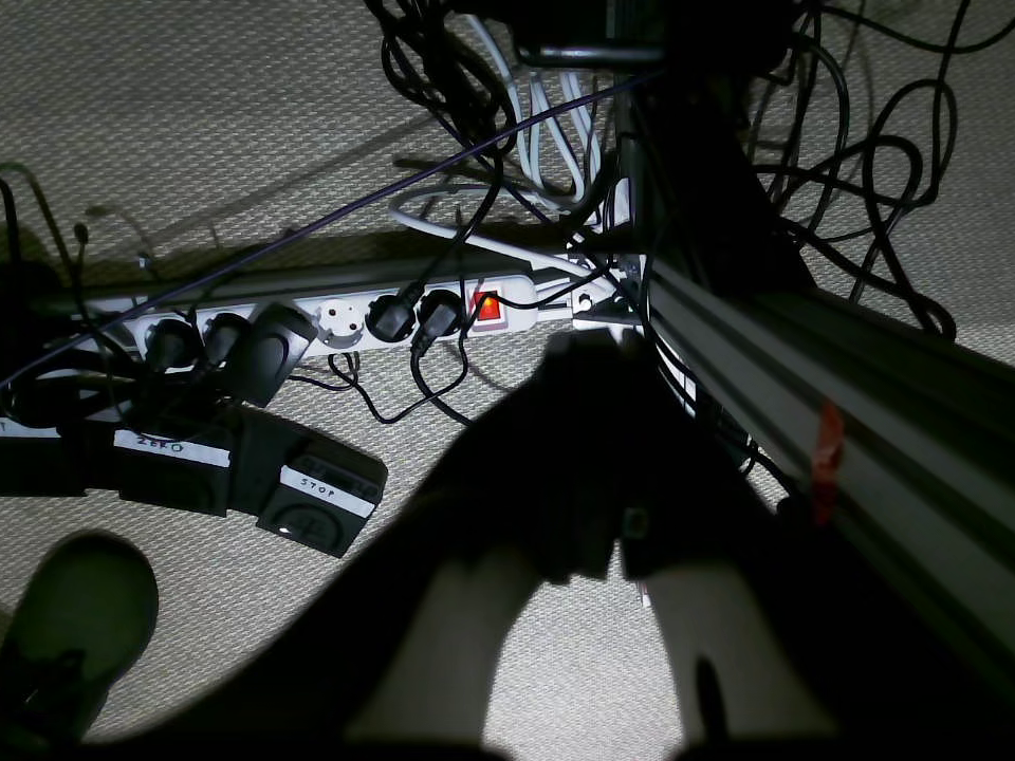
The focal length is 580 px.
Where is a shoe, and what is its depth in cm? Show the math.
Pixel: (84, 622)
Opposite edges: (8, 635), (110, 686)
Size in the image = √((110 - 8)² + (686 - 635)²) = 114 px
Actual size ≈ 11.0 cm
Depth = focal length · actual size / size in the image = 580 · 11.0 / 114 = 56.0 cm
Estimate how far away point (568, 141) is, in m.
0.478
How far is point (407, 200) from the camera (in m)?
0.501
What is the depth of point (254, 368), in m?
0.449
